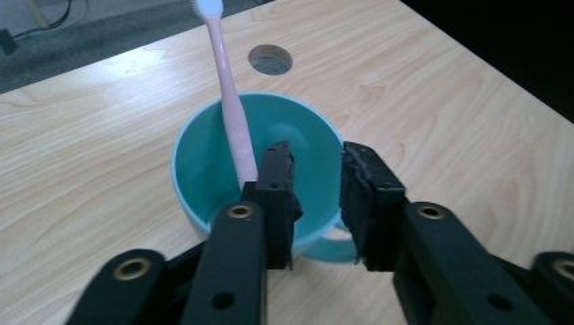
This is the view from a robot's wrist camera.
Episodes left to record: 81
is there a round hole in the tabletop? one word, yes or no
Yes
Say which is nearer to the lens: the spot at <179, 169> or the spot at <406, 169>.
the spot at <179, 169>
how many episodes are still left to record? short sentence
There are 81 episodes left to record.
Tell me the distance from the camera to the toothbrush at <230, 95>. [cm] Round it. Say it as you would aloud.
fifteen centimetres
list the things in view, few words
Toothbrush, teal mug, wooden table, black gripper, cable
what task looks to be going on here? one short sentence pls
The gripper seems to be putting a toothbrush into a cup or taking it out.
